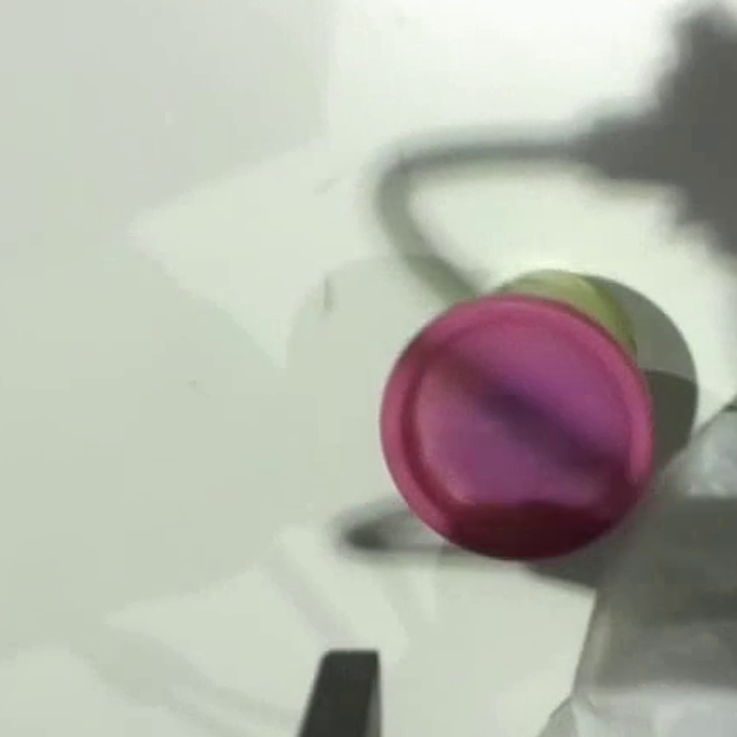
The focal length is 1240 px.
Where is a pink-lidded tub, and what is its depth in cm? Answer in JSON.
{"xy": [516, 425], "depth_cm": 22.8}
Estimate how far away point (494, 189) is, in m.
0.264
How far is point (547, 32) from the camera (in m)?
0.249
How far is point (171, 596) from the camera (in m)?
0.322
